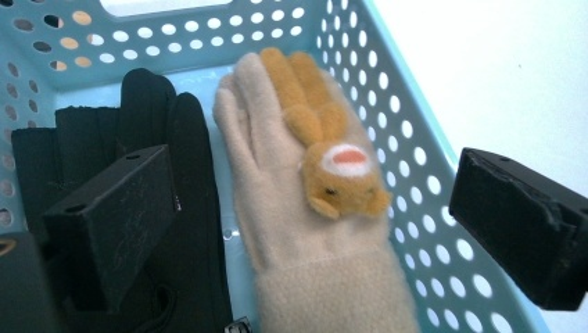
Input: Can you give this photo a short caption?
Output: Gripper over a basket of gloves
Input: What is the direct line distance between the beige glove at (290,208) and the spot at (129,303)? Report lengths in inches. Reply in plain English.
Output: Measured point to point, the beige glove at (290,208) and the spot at (129,303) are 3.3 in apart.
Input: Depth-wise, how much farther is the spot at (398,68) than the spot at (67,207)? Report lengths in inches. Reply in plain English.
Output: Behind the spot at (67,207), at a greater camera distance, sits the spot at (398,68), by 3.4 in.
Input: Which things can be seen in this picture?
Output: A black glove and a beige glove with a bear decoration lie in a light blue basket with holes, with dark gripper jaws at the edges.
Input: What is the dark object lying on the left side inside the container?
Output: A black glove
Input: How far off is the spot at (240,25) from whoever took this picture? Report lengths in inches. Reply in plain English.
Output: Relative to the camera, the spot at (240,25) sits at a depth of 8.2 in.
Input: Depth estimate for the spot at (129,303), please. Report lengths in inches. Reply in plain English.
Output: In camera coordinates, the spot at (129,303) has a depth of 5.3 in.
